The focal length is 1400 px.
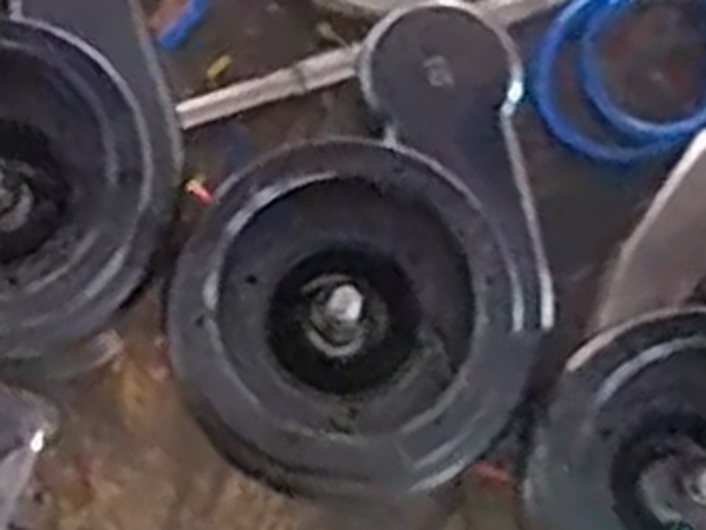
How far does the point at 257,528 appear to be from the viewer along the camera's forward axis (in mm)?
611

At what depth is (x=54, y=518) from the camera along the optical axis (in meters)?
0.610

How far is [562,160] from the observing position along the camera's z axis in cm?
66.3

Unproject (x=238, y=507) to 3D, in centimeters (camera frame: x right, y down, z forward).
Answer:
(-5.0, 10.6, 61.3)

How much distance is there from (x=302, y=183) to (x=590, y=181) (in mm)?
238

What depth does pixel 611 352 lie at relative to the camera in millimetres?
453

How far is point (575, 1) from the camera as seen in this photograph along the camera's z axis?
660mm

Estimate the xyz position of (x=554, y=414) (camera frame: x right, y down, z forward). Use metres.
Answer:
(0.063, 0.047, 0.449)

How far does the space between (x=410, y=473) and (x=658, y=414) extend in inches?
3.67

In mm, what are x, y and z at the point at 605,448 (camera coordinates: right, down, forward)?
(85, 62, 485)

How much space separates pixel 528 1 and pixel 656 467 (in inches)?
10.14

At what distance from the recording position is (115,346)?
0.618 metres

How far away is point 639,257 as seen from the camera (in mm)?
619

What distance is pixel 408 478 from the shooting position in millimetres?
449

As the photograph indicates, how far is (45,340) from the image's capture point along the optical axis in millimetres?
452

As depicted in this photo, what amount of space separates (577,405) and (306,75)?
0.831 ft
